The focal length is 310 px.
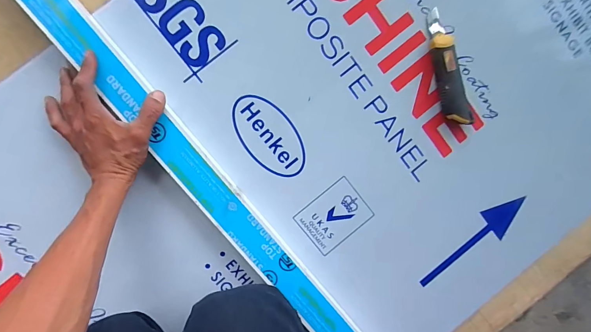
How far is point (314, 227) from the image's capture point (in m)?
0.44

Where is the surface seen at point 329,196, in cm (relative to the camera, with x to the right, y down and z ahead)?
(4.8, 4.3, 44.0)

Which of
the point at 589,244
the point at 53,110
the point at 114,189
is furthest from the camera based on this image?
the point at 589,244

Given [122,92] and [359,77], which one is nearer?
[122,92]

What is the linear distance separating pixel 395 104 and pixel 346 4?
15.1 centimetres

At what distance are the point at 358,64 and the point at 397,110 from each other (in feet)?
0.28

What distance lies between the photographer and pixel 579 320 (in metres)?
0.49

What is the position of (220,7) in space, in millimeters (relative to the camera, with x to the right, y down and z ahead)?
(-96, -204, 401)

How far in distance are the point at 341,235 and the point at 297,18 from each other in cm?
30.4

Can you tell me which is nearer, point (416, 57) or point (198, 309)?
point (198, 309)

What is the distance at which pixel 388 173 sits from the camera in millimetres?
466

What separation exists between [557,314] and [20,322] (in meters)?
0.68

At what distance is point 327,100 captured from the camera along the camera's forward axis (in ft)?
1.41

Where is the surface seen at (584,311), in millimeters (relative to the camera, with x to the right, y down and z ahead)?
(457, 231, 492)

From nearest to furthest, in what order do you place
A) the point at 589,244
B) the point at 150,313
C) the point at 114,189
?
the point at 114,189
the point at 150,313
the point at 589,244

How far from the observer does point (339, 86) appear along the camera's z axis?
1.402ft

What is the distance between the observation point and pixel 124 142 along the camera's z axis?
351 millimetres

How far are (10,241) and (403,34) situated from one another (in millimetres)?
579

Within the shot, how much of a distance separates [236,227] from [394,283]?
37.6cm

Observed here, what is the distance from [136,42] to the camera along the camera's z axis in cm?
38.9

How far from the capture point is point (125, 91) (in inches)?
14.71

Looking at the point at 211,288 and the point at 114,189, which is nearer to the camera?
the point at 114,189

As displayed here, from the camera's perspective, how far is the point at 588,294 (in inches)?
19.32
